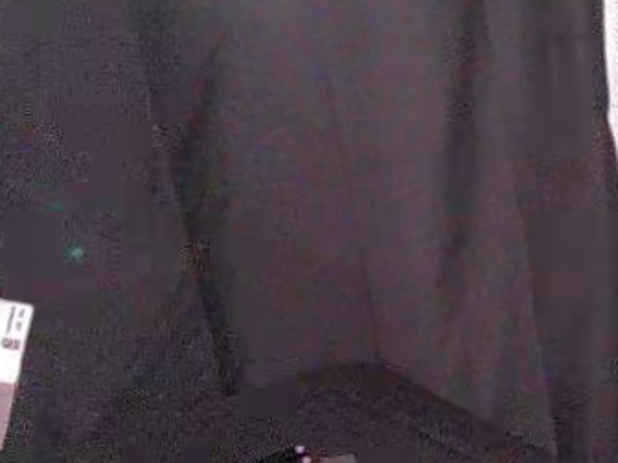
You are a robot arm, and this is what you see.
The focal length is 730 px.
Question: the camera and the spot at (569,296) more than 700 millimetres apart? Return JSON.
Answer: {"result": true}

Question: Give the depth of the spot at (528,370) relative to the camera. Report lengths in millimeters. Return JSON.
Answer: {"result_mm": 891}

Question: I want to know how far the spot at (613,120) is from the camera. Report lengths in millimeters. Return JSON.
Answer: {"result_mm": 815}

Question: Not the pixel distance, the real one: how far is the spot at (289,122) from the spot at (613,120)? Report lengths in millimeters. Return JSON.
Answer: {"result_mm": 371}

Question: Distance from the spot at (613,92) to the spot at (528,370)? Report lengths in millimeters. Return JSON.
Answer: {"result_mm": 355}

